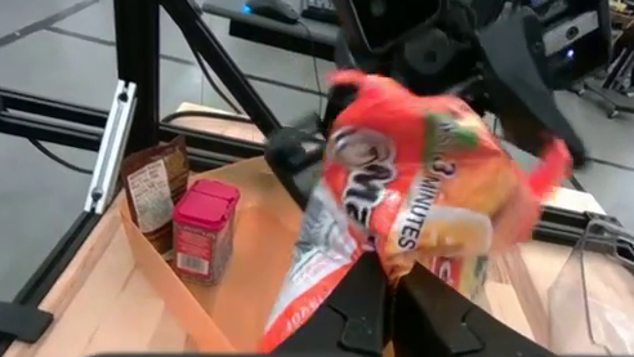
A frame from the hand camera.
point column 36, row 34 range from camera	2.853 m
measured depth of point column 380, row 157	0.103 m
point column 445, row 110 camera depth	0.100 m
point column 36, row 34 → point column 541, row 19 length	3.370 m
point column 441, row 34 distance from viewpoint	0.198 m
estimated depth of point column 206, row 156	0.585 m
